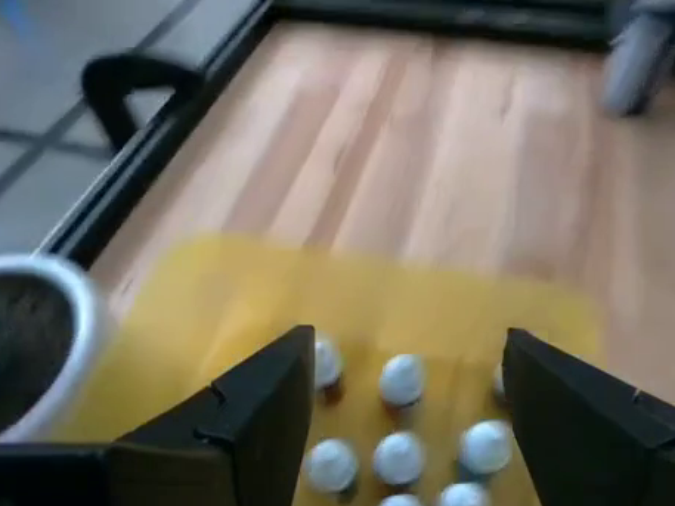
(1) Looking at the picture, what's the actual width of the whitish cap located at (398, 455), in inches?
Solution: 0.7 inches
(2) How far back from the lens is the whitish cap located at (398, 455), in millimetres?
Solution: 183 millimetres
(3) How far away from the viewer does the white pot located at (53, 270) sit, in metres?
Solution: 0.199 metres
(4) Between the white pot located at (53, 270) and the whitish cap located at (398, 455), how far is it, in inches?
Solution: 6.3 inches
